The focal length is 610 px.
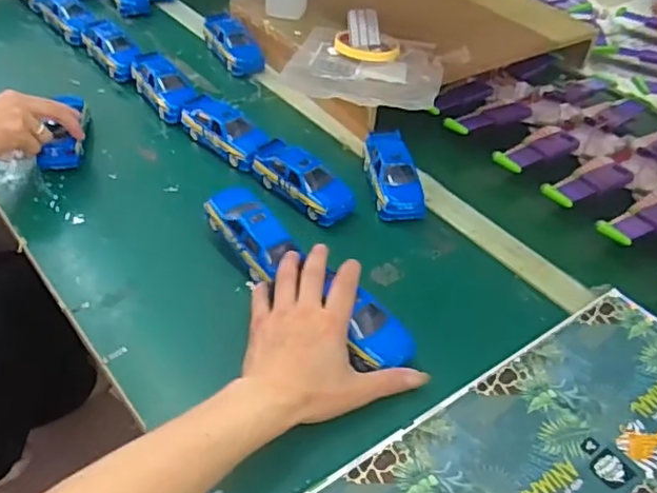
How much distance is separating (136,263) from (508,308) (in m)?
0.38

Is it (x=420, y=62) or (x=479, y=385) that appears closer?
(x=479, y=385)

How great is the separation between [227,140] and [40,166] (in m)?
0.22

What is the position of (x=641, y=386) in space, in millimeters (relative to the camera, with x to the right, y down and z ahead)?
(282, 127, 544)

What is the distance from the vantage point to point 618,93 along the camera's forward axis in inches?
36.61

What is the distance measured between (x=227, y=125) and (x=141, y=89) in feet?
0.56

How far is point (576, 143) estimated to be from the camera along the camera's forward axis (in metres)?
0.80

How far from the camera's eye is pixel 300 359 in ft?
1.56

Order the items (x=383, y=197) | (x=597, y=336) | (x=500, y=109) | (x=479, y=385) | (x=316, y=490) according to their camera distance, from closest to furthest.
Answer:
(x=316, y=490) → (x=479, y=385) → (x=597, y=336) → (x=383, y=197) → (x=500, y=109)

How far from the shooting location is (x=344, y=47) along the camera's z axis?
848mm

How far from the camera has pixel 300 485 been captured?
44.9cm

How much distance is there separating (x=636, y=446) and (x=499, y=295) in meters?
0.18

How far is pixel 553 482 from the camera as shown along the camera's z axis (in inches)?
18.23

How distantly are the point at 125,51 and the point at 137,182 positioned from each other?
10.76 inches

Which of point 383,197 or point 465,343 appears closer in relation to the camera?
point 465,343

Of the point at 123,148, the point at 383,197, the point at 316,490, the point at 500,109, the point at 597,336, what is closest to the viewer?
the point at 316,490

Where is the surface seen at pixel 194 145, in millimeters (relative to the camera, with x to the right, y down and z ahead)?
(-169, -123, 780)

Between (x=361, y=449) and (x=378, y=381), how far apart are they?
0.06 metres

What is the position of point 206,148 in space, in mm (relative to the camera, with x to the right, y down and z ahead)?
(-150, -118, 767)

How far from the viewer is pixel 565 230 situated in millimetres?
744

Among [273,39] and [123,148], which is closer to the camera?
[123,148]

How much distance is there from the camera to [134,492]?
33.5 centimetres

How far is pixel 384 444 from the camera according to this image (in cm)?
48.1
